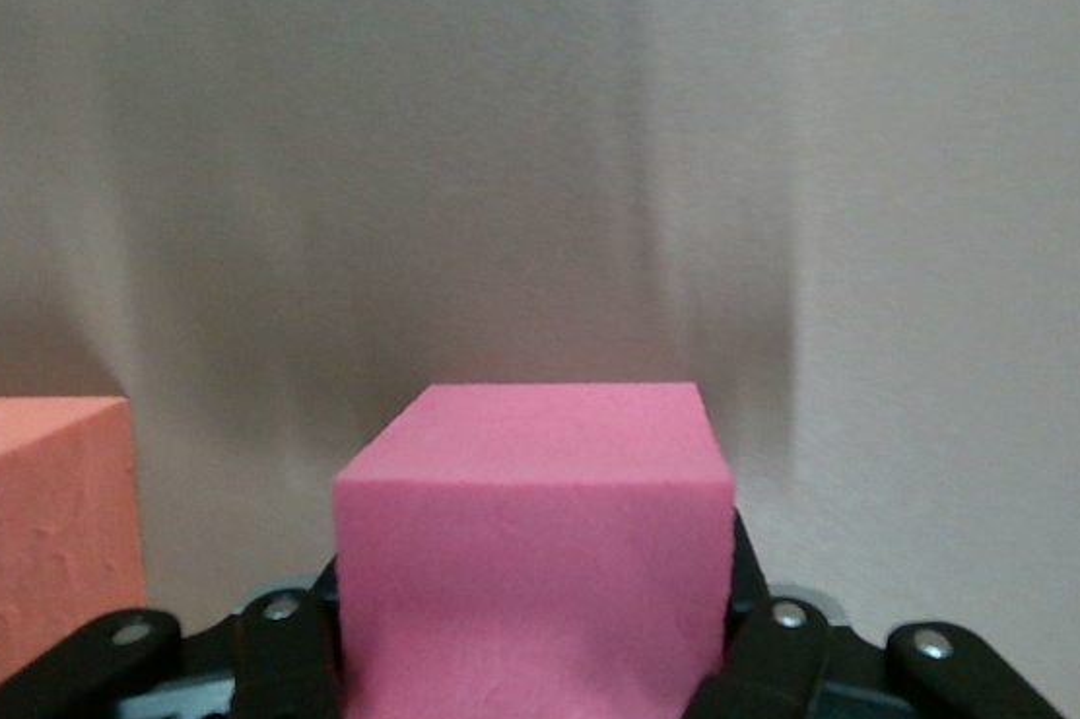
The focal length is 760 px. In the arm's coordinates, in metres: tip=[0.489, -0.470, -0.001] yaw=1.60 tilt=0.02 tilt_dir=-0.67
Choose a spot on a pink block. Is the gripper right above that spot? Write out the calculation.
Pink block: pixel (539, 543)
Spot straight below the gripper: (555, 563)
Gap right in the picture ≈ 0.003 m
Gap up in the picture ≈ 0.029 m
Picture right, in the arm's axes = (cos(yaw), sin(yaw)) = (cos(1.60), sin(1.60)) = (-0.029, 1.000)
Picture up, in the arm's axes = (-sin(yaw), cos(yaw)) = (-1.000, -0.029)
Move = gap right * picture right + gap up * picture up = 0.003 * (-0.029, 1.000) + 0.029 * (-1.000, -0.029) = (-0.029, 0.002) m
New position = tip + move = (0.489, -0.470) + (-0.029, 0.002) = (0.460, -0.468) m
Distance to move = sqrt((-0.029)^2 + 0.002^2) = 0.029 m
Lined up (within 0.02 m)? 0.029 >= 0.02, so no
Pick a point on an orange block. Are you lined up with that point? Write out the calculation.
Orange block: pixel (59, 550)
Spot straight below the gripper: (555, 563)
Gap right in the picture ≈ -0.098 m
Gap up in the picture ≈ 0.012 m
Picture right, in the arm's axes = (cos(yaw), sin(yaw)) = (cos(1.60), sin(1.60)) = (-0.029, 1.000)
Picture up, in the arm's axes = (-sin(yaw), cos(yaw)) = (-1.000, -0.029)
Move = gap right * picture right + gap up * picture up = -0.098 * (-0.029, 1.000) + 0.012 * (-1.000, -0.029) = (-0.009, -0.098) m
New position = tip + move = (0.489, -0.470) + (-0.009, -0.098) = (0.480, -0.568) m
Distance to move = sqrt((-0.009)^2 + (-0.098)^2) = 0.098 m
Lined up (within 0.02 m)? 0.098 >= 0.02, so no
